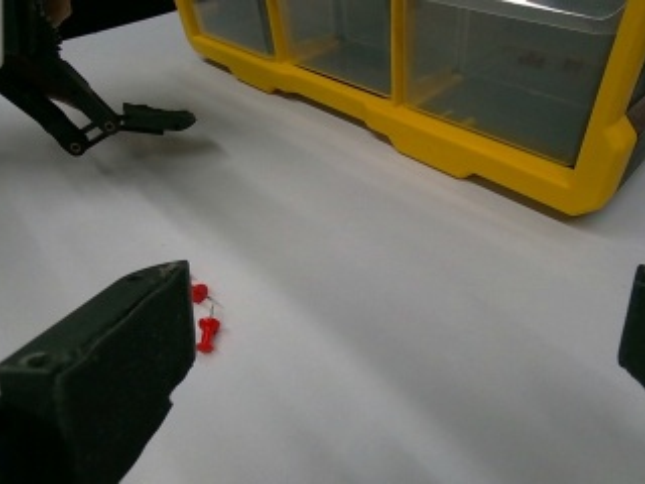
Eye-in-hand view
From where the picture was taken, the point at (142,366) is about 7.2 centimeters away.
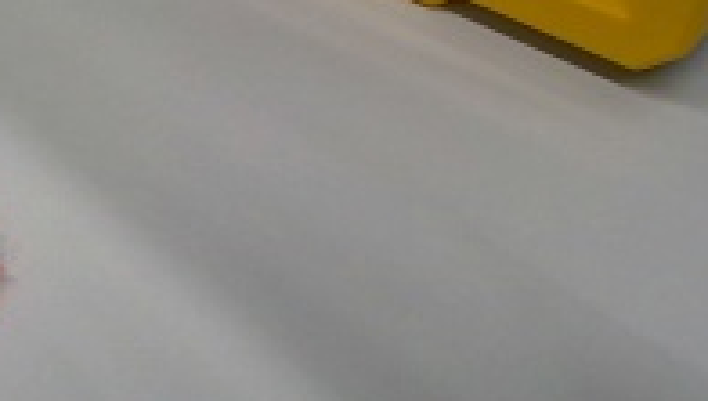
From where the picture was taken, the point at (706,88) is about 22.9 centimeters away.
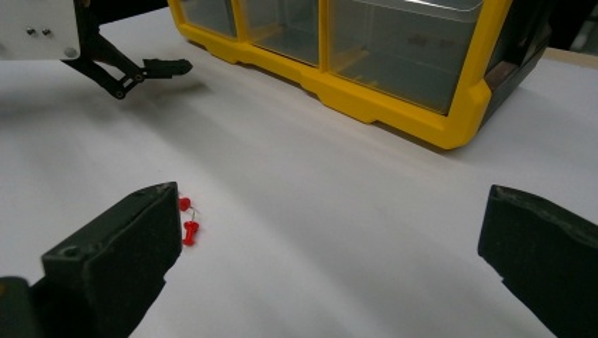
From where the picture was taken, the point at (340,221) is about 18.6 centimeters away.
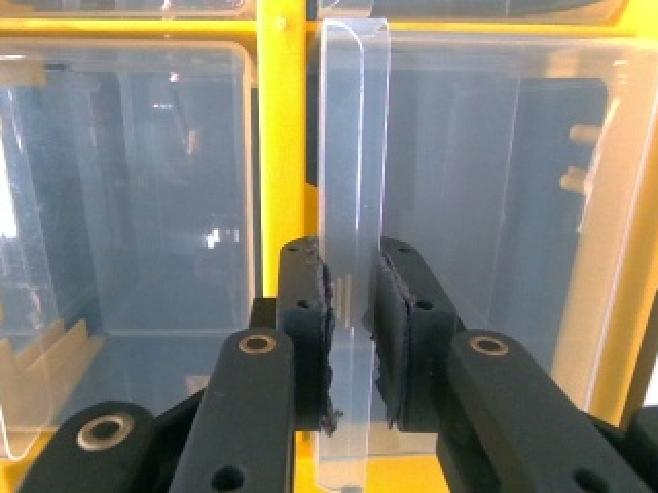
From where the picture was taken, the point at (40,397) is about 13.8 centimeters away.
